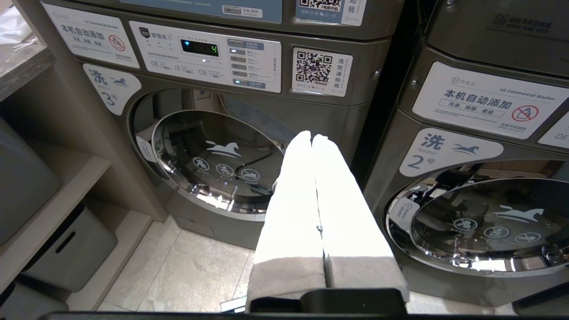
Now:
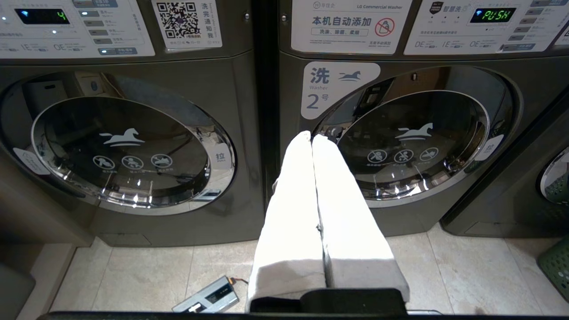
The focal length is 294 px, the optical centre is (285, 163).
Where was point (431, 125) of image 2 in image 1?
[541, 211]
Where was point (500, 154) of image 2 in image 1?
out of view
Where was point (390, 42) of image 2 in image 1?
[526, 128]
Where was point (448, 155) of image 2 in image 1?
[550, 242]
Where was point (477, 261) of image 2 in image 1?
out of view
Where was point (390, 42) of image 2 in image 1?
[525, 128]
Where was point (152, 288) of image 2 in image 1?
[206, 278]
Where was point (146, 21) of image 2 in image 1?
[283, 64]
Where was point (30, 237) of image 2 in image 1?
[121, 202]
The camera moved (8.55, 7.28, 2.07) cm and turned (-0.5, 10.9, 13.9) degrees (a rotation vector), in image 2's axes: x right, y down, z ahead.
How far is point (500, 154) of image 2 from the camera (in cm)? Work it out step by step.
Same point in image 1: out of view, so can't triangulate
Depth ~ 86.4 cm
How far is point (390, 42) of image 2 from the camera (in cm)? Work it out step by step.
Same point in image 1: (526, 128)
Lens distortion: small
Without the rotation = (526, 128) rotated by (0.5, -10.9, -13.9) degrees = (432, 86)
Disparity in y = 86 - 42 = 44 px
Pixels from centre = 86 - 163 = -77 px
Depth = (focal length * move down - pixels from centre * move ahead) / disparity = (294 * 7.28 - (-77) * 2.07) / 44 = (2140.32 - (-159.39)) / 44 = 2299.71 / 44 = 52.3 cm
